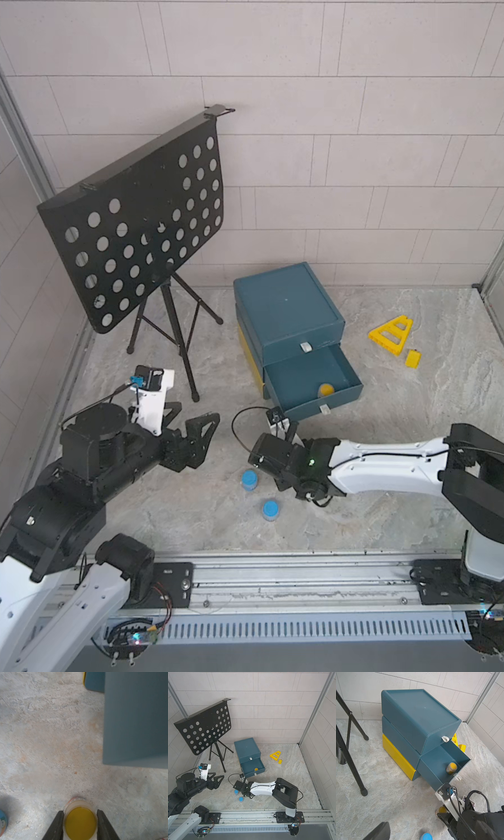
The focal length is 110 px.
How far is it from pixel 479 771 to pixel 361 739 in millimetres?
600

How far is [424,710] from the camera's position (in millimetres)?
321

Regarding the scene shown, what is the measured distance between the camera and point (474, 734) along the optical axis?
2.596 feet

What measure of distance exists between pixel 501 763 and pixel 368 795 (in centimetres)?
78.2

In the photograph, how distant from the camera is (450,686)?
2.042 ft

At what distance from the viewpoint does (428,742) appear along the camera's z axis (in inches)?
11.17

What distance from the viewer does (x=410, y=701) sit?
32.8cm

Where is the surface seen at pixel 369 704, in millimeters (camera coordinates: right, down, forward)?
(-229, -220, 550)

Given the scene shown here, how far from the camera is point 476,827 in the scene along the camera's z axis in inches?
3.21

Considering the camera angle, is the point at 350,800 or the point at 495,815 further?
the point at 350,800

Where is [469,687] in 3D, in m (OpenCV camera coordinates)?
(0.317, -0.399, 0.669)

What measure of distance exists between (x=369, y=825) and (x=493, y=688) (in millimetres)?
929

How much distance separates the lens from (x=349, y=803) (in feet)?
1.100

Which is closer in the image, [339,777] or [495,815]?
[495,815]

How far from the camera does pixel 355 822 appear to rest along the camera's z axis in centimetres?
31.0

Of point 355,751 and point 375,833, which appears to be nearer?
point 375,833

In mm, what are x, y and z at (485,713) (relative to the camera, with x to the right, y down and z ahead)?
(468, -281, 722)

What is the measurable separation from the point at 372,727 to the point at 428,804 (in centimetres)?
42.0

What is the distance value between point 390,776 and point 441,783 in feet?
0.667

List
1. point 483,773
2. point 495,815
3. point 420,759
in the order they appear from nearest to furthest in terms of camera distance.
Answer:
point 495,815, point 420,759, point 483,773

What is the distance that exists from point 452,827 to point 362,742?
450mm

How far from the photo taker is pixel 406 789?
1.311ft

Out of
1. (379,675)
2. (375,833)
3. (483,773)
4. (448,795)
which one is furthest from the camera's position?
(483,773)
